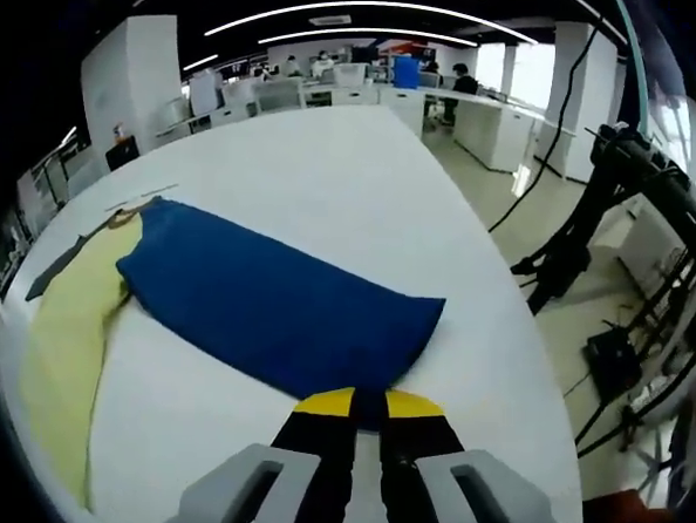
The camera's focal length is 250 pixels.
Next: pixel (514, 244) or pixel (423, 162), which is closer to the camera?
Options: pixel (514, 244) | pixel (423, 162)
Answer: pixel (423, 162)
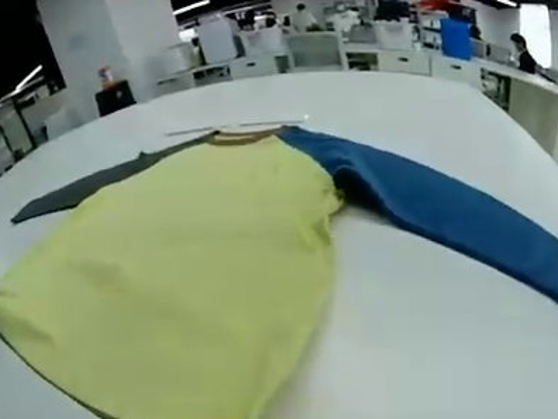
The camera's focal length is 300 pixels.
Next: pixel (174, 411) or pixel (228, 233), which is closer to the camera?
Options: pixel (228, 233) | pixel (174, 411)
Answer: pixel (174, 411)
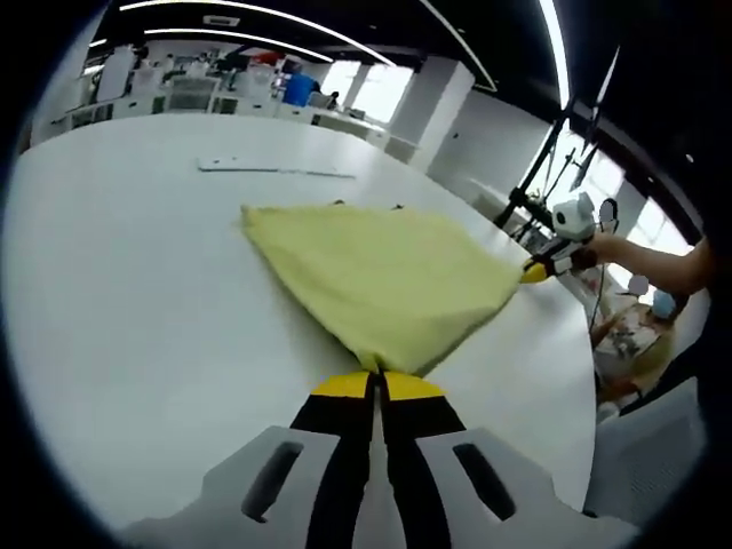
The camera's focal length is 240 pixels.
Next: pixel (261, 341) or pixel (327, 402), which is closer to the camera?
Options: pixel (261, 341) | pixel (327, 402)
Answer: pixel (327, 402)
